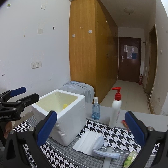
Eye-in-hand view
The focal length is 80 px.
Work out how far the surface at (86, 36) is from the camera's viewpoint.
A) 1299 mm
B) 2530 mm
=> A)
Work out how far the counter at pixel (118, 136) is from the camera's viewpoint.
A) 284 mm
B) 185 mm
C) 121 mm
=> A)
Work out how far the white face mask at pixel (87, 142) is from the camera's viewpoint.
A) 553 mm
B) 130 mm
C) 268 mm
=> C)
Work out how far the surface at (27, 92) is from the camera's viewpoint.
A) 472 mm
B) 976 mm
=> B)
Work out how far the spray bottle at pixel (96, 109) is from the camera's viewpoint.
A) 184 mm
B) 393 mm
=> B)
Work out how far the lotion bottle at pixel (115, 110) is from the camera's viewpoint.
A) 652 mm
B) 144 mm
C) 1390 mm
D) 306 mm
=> D)
